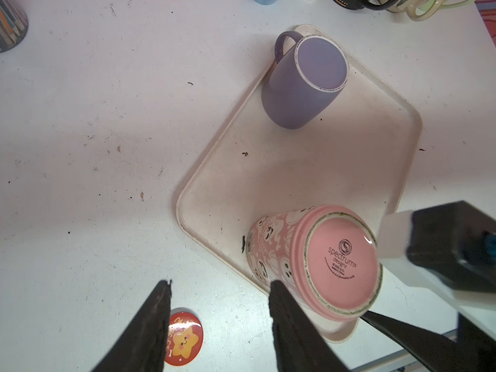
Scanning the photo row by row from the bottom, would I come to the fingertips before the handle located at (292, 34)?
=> Yes.
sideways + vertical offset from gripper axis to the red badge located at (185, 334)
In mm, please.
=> Left 36 millimetres, down 177 millimetres.
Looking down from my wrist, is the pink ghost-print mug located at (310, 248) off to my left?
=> No.
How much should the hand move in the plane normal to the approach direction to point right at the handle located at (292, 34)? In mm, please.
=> Right 101 millimetres, up 101 millimetres.
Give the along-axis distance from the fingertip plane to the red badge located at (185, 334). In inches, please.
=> 3.3 inches.
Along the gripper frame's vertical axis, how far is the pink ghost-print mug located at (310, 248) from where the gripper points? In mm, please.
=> Down 49 millimetres.
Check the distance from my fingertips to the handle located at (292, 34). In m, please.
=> 0.313 metres.
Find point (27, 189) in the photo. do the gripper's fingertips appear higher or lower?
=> Lower.
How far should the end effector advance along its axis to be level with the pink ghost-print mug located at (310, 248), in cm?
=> 7.3 centimetres.
